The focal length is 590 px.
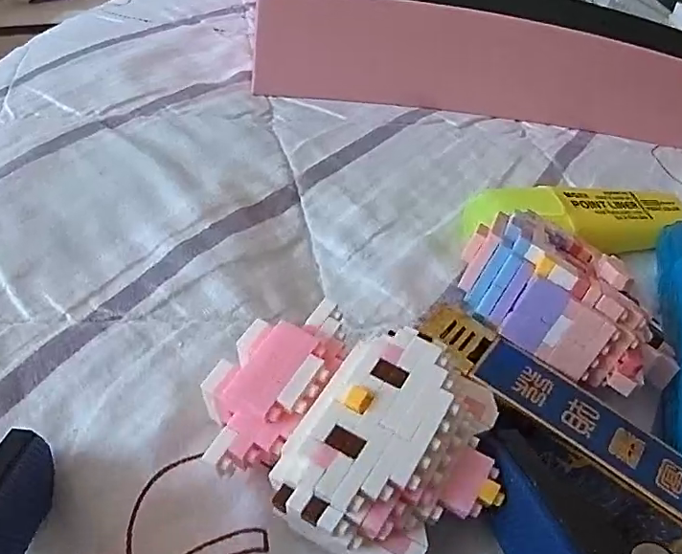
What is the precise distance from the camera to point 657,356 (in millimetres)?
134

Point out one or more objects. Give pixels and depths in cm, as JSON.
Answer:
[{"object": "blue-and-gold box", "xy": [590, 411], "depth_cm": 11.4}, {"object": "pink-and-white block cat", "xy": [351, 440], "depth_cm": 9.5}]

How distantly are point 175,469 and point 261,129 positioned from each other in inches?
5.14

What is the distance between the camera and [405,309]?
0.495 feet

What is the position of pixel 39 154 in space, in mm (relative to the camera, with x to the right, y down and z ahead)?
(-98, -41, 172)

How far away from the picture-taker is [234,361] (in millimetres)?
129

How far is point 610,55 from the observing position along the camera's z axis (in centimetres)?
22.6

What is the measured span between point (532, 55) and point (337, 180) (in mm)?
110

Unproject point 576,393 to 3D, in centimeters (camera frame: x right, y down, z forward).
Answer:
(5.1, 2.4, 11.7)

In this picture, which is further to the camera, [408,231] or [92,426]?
[408,231]

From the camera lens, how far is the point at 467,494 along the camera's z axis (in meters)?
0.10

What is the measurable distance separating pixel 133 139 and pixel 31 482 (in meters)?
0.13

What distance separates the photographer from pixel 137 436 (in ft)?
0.37

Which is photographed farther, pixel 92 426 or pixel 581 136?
pixel 581 136

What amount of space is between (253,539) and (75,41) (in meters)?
0.24

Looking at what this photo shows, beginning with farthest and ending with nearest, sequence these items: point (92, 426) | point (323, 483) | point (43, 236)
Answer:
point (43, 236) > point (92, 426) > point (323, 483)

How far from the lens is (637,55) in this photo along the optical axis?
0.23 meters

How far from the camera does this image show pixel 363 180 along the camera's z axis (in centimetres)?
19.0
